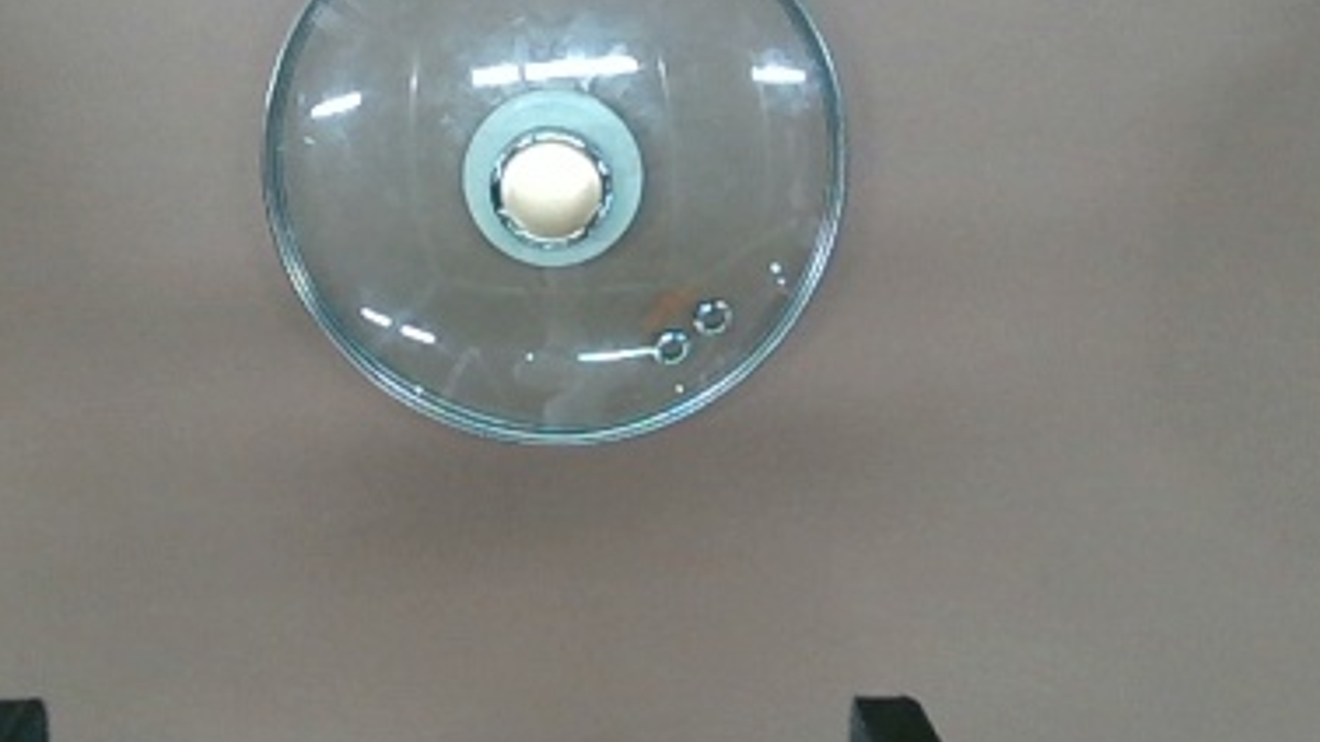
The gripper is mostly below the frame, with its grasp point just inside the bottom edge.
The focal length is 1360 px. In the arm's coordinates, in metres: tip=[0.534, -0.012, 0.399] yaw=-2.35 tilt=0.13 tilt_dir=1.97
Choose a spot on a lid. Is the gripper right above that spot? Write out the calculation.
Lid: at (554, 166)
Spot straight below the gripper: (558, 188)
Error right in the image ≈ -0.001 m
Error up in the image ≈ 0.008 m
Image right, in the arm's axes = (cos(yaw), sin(yaw)) = (cos(-2.35), sin(-2.35)) = (-0.703, -0.711)
Image up, in the arm's axes = (-sin(yaw), cos(yaw)) = (0.711, -0.703)
Move = error right * image right + error up * image up = -0.001 * (-0.703, -0.711) + 0.008 * (0.711, -0.703) = (0.006, -0.005) m
Goal = tip + move = (0.534, -0.012) + (0.006, -0.005) = (0.540, -0.017) m
Distance to move = sqrt(0.006^2 + (-0.005)^2) = 0.008 m
Lined up (within 0.02 m)? 0.008 < 0.02, so yes
